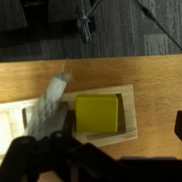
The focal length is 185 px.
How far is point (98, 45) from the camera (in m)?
1.097
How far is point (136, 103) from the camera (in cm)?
19.3
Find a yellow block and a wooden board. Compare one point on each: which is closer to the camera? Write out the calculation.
Yellow block: pixel (96, 114), depth ~ 13.8 cm
Wooden board: pixel (129, 101), depth ~ 17.5 cm
Compare the depths: 13.8 < 17.5
Answer: yellow block
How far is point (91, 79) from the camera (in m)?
0.180
